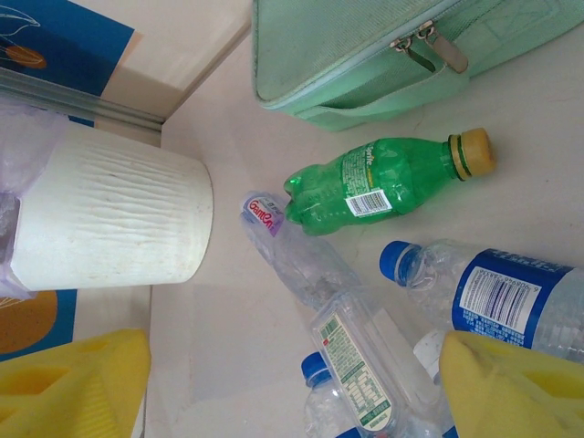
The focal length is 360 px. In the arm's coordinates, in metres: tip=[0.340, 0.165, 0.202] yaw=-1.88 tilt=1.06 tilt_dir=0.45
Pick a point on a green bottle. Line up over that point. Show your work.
Green bottle: pixel (384, 178)
Where the gripper would land: (502, 325)
Error right in the picture: about -0.065 m
Error up in the picture: about 0.093 m
Picture right, in the arm's axes = (cos(yaw), sin(yaw)) = (cos(-1.88), sin(-1.88)) = (-0.304, -0.953)
Picture up, in the arm's axes = (-sin(yaw), cos(yaw)) = (0.953, -0.304)
Move = error right * picture right + error up * picture up = -0.065 * (-0.304, -0.953) + 0.093 * (0.953, -0.304) = (0.108, 0.034) m
Target = tip + move = (0.340, 0.165) + (0.108, 0.034) = (0.448, 0.199) m
Distance to move = sqrt(0.108^2 + 0.034^2) = 0.113 m
Lined up already (within 0.02 m)? 0.113 >= 0.02, so no
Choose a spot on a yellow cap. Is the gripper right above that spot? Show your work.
Yellow cap: pixel (471, 151)
Where the gripper would land: (502, 325)
Error right in the picture: about -0.015 m
Error up in the picture: about 0.102 m
Picture right, in the arm's axes = (cos(yaw), sin(yaw)) = (cos(-1.88), sin(-1.88)) = (-0.304, -0.953)
Picture up, in the arm's axes = (-sin(yaw), cos(yaw)) = (0.953, -0.304)
Move = error right * picture right + error up * picture up = -0.015 * (-0.304, -0.953) + 0.102 * (0.953, -0.304) = (0.102, -0.017) m
Target = tip + move = (0.340, 0.165) + (0.102, -0.017) = (0.442, 0.148) m
Distance to move = sqrt(0.102^2 + (-0.017)^2) = 0.103 m
Lined up (within 0.02 m)? 0.103 >= 0.02, so no
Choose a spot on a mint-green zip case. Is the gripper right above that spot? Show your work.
Mint-green zip case: pixel (339, 64)
Where the gripper would land: (502, 325)
Error right in the picture: about -0.071 m
Error up in the picture: about 0.169 m
Picture right, in the arm's axes = (cos(yaw), sin(yaw)) = (cos(-1.88), sin(-1.88)) = (-0.304, -0.953)
Picture up, in the arm's axes = (-sin(yaw), cos(yaw)) = (0.953, -0.304)
Move = error right * picture right + error up * picture up = -0.071 * (-0.304, -0.953) + 0.169 * (0.953, -0.304) = (0.183, 0.016) m
Target = tip + move = (0.340, 0.165) + (0.183, 0.016) = (0.523, 0.181) m
Distance to move = sqrt(0.183^2 + 0.016^2) = 0.184 m
Lined up (within 0.02 m)? 0.184 >= 0.02, so no
